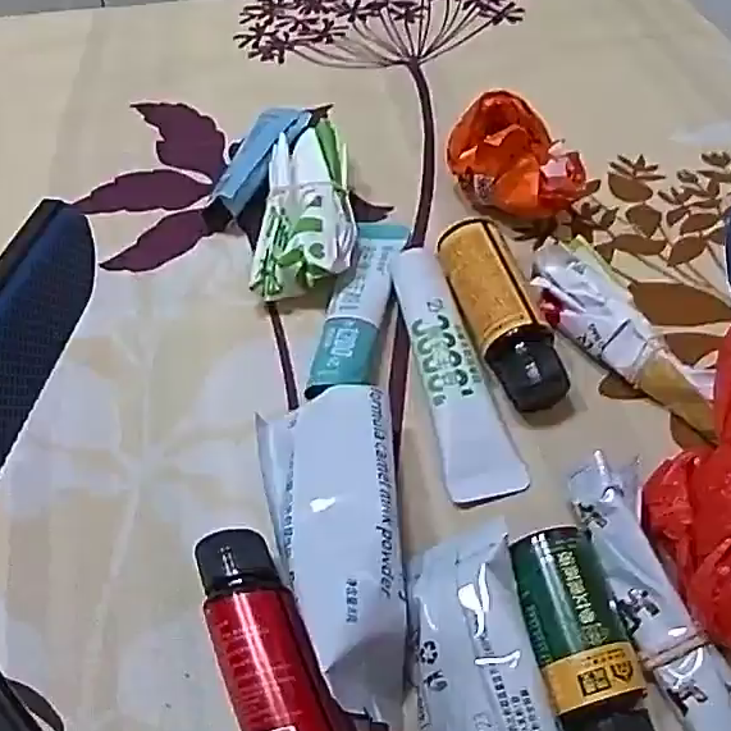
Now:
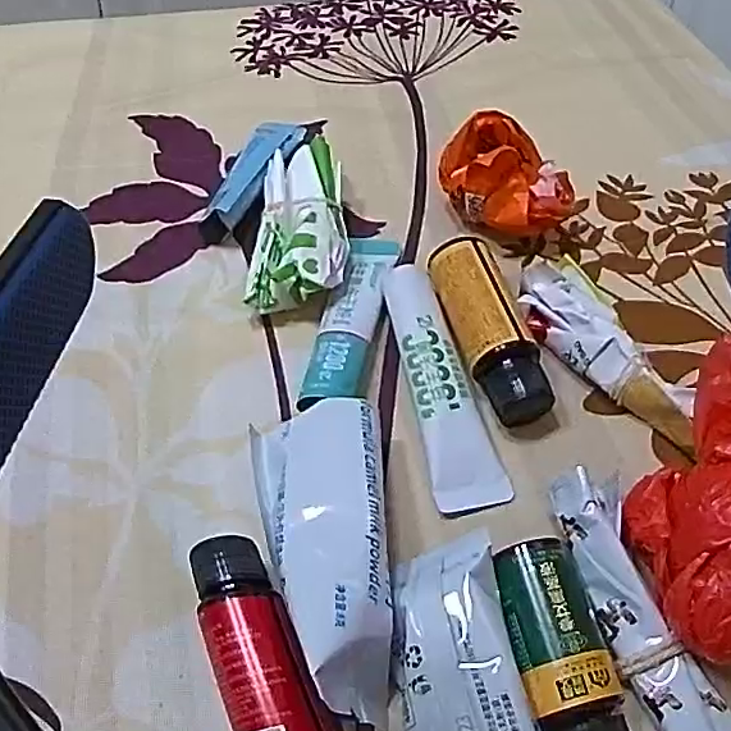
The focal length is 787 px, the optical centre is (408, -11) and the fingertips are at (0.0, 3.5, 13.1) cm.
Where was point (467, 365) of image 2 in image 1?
[479, 350]
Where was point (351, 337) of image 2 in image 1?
[360, 323]
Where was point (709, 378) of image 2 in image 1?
[730, 358]
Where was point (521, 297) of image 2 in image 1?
[533, 280]
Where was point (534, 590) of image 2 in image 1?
[552, 581]
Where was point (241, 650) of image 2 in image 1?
[249, 647]
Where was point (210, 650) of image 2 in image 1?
[217, 648]
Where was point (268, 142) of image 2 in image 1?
[272, 127]
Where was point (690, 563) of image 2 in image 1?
[714, 550]
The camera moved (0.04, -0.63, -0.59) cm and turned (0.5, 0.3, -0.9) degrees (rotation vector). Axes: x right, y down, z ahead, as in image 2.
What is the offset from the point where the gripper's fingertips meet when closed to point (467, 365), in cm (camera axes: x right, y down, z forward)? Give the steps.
In image 1: (479, 350)
Lens distortion: too large to triangulate
Estimated depth ≈ 23.9 cm
Right of the camera ≈ 2.0 cm
Down from the camera ≈ 12.5 cm
From the fingertips = (right, down, depth) - fingertips = (2.0, 12.5, 23.9) - (0.0, 3.5, 13.1) = (2.0, 9.0, 10.8) cm
Between the fingers? no
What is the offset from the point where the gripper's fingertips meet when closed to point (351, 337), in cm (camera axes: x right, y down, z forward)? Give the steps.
In image 1: (360, 323)
Lens distortion: too large to triangulate
Estimated depth ≈ 24.8 cm
Right of the camera ≈ -1.9 cm
Down from the camera ≈ 11.8 cm
From the fingertips = (right, down, depth) - fingertips = (-1.9, 11.8, 24.8) - (0.0, 3.5, 13.1) = (-1.9, 8.3, 11.7) cm
Between the fingers? no
